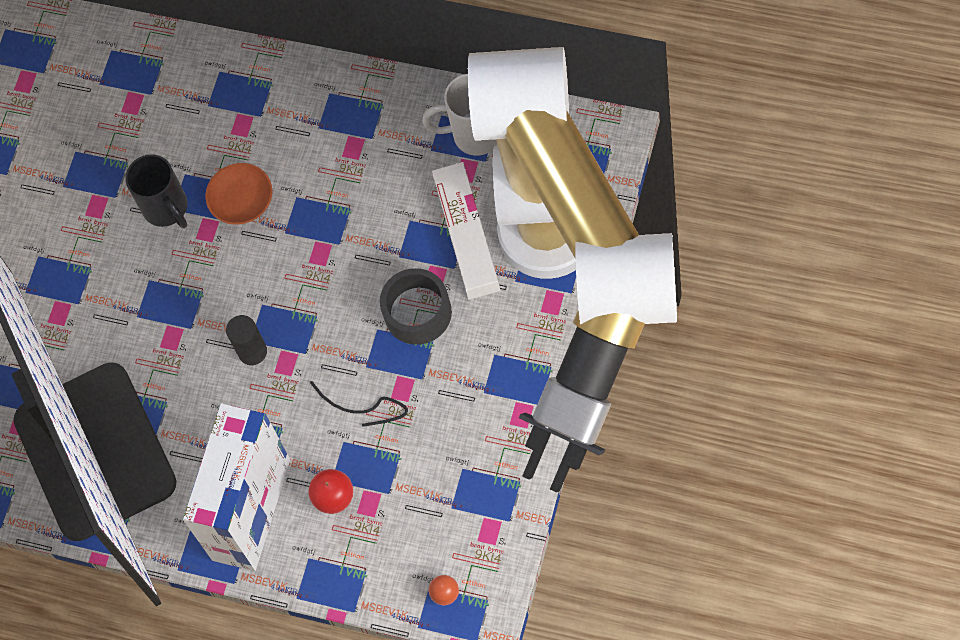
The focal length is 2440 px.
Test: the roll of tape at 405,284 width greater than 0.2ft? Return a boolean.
true
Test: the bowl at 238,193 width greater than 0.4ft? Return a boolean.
false
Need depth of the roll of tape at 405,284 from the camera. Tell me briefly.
Roughly 11.1ft from the viewpoint.
